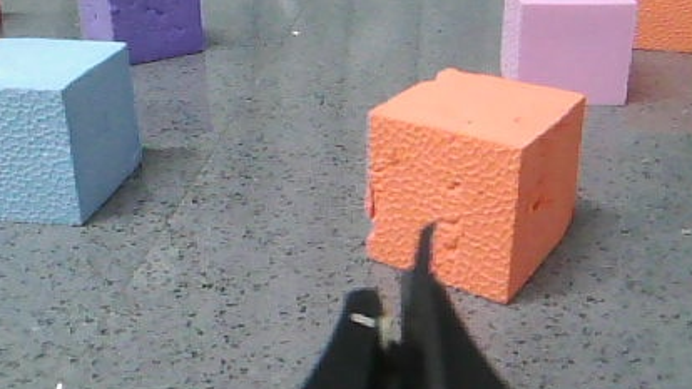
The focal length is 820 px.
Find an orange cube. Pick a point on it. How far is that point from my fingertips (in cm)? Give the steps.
Where the fingertips would meet: at (403, 349), depth ≈ 11.7 cm
Orange cube: at (475, 152), depth ≈ 27.3 cm
Ahead = object depth − fingertip depth = 27.3 − 11.7 = 15.6 cm
Right of the fingertips ≈ 2.8 cm
Down from the fingertips ≈ -2.2 cm
Total distance = √(ahead² + right² + down²) = √(15.6² + 2.8² + (-2.2)²) = 16.0 cm
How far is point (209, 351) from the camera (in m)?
0.26
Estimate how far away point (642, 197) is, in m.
0.36
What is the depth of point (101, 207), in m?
0.35
